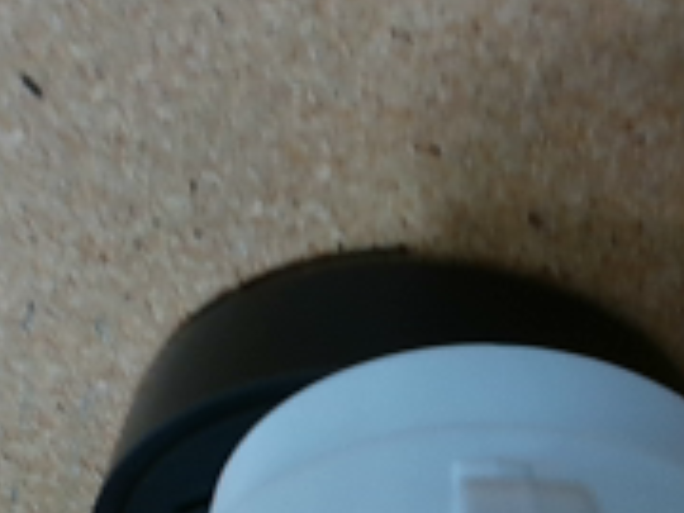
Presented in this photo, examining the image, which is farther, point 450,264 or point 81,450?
point 81,450

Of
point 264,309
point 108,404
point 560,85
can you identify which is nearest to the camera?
point 560,85

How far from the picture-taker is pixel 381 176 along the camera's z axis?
0.192m

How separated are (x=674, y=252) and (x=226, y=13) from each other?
0.277 ft

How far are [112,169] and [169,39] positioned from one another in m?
0.028

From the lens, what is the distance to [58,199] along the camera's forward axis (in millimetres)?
205

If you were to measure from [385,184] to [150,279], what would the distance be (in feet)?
0.163

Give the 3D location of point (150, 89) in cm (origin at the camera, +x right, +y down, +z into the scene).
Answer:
(-3.1, -2.7, 18.7)

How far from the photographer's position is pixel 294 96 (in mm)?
185

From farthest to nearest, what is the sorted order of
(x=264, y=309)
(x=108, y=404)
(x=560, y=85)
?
(x=108, y=404) → (x=264, y=309) → (x=560, y=85)

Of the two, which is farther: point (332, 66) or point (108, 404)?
point (108, 404)

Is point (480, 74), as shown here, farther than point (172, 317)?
No

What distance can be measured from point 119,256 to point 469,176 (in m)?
0.066

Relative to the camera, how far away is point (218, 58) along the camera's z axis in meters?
0.182

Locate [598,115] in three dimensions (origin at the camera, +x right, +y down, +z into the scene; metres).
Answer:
(0.040, -0.022, 0.180)

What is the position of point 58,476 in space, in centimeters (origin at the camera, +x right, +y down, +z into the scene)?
(-6.1, 4.7, 25.4)

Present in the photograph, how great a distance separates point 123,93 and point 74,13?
15 mm

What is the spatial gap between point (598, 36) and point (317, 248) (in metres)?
0.063

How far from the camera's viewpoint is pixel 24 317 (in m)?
0.224

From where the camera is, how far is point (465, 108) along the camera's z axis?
182mm

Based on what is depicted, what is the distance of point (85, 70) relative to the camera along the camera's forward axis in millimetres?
187

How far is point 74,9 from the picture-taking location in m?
0.180

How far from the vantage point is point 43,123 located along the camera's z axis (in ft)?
0.638
